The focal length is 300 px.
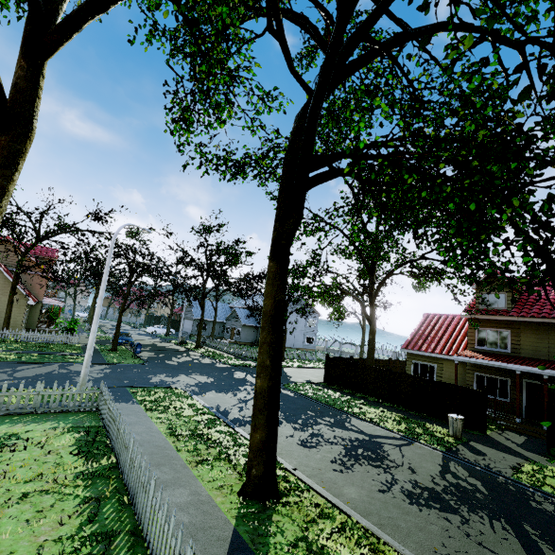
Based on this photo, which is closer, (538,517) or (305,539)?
(305,539)

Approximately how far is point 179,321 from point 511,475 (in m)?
55.9

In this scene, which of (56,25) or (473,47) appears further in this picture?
(56,25)

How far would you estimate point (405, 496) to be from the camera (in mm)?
8394

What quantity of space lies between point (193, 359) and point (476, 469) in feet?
77.0

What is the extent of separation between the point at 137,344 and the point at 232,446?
18331mm

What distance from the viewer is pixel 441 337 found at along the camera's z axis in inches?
941

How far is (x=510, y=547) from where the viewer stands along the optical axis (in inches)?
264

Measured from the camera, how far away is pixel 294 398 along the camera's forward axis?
18261 mm

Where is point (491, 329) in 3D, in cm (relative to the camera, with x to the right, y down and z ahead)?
(1418, 346, 1974)

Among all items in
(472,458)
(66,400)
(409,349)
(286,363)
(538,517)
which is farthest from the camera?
(286,363)

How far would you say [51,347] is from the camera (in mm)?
24714

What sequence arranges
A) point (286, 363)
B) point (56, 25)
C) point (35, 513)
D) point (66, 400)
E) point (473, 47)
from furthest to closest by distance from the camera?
point (286, 363)
point (66, 400)
point (56, 25)
point (35, 513)
point (473, 47)

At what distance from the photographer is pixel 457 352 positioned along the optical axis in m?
21.9

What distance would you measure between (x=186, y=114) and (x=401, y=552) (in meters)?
19.2

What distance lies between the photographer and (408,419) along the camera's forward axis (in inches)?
632

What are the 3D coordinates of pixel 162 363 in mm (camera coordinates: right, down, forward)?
(-9329, 7005, 24754)

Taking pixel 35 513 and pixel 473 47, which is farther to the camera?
pixel 35 513

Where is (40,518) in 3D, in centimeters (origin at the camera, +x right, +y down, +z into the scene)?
(-444, 452, 576)

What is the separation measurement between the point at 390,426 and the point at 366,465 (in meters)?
5.33

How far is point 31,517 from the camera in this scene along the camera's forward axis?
5754 mm

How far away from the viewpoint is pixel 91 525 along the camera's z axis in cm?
578

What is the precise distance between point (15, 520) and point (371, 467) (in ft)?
30.3
